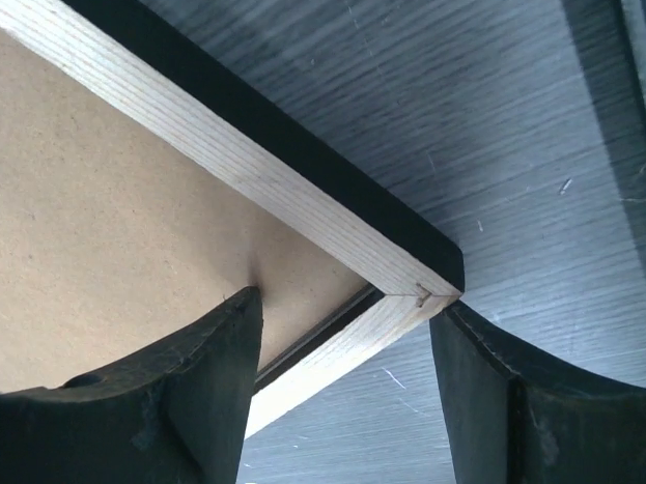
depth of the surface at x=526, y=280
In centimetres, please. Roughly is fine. 14 cm from the camera.
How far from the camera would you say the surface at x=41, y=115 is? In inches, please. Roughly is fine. 5 in, roughly.
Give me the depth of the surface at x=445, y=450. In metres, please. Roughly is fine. Depth: 0.21 m.
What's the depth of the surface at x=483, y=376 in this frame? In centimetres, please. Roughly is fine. It's roughly 8 cm from the lens.
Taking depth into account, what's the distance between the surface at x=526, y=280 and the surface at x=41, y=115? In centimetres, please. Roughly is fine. It comes to 15 cm.
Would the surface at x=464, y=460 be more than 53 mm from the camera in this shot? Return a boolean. true
